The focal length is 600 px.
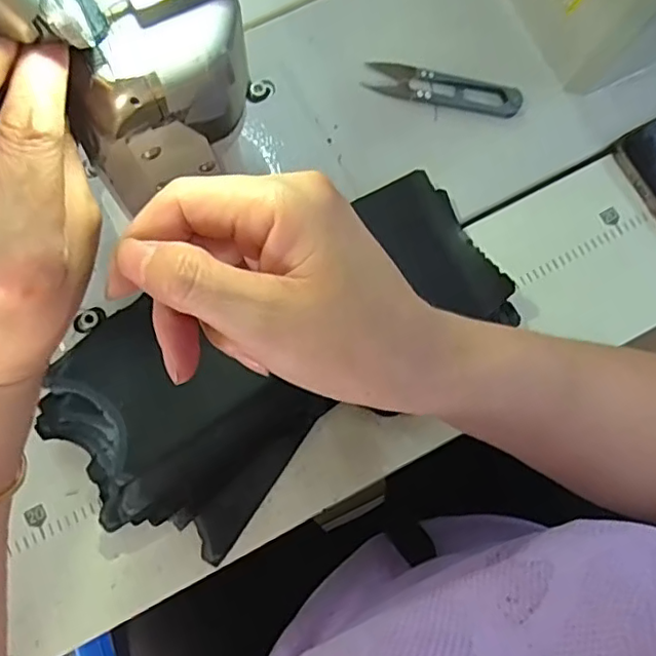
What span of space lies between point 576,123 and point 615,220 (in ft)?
0.226

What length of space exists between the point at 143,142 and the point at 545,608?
221mm

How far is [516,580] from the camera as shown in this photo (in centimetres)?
21.8

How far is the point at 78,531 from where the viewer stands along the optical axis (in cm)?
34.4

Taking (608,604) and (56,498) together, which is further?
(56,498)

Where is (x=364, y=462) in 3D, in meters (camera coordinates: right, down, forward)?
(0.022, 0.081, 0.360)

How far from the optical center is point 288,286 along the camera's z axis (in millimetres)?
195

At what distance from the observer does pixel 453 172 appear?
392 millimetres

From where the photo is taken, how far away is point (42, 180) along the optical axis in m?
0.179

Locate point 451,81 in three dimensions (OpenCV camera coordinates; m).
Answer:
(0.081, -0.162, 0.397)

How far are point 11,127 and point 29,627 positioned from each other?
27.9 cm

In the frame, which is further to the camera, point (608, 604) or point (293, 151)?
point (293, 151)

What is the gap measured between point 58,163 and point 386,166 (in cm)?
24.2

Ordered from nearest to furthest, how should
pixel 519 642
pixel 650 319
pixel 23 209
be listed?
pixel 23 209, pixel 519 642, pixel 650 319

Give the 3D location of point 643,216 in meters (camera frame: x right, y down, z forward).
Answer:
(0.204, -0.073, 0.391)

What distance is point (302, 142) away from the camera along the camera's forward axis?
386 mm

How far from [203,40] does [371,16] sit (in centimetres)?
23.6

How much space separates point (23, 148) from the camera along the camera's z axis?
0.580 ft

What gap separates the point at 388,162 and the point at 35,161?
250mm

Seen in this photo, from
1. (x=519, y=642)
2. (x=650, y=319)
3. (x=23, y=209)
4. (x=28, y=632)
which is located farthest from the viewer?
(x=650, y=319)

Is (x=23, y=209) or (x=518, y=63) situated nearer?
(x=23, y=209)

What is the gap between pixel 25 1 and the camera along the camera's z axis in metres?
0.172

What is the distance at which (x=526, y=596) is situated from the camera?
0.688 feet
